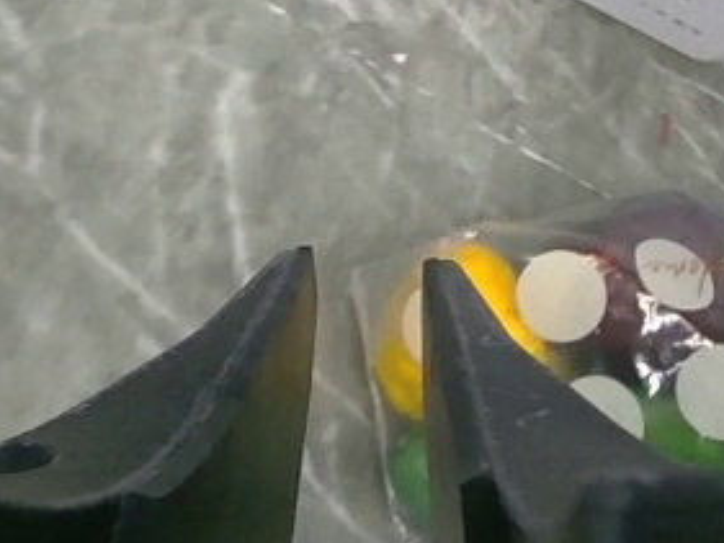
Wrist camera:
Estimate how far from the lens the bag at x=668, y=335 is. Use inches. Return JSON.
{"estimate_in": 12.8}

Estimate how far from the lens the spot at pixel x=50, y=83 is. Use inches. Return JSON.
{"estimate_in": 14.8}

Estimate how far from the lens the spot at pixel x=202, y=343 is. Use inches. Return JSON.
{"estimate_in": 4.3}

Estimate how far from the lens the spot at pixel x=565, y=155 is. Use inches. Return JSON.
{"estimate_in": 17.2}

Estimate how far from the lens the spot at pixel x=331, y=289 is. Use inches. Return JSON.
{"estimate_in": 15.4}

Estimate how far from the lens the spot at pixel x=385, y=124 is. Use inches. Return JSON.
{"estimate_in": 16.3}

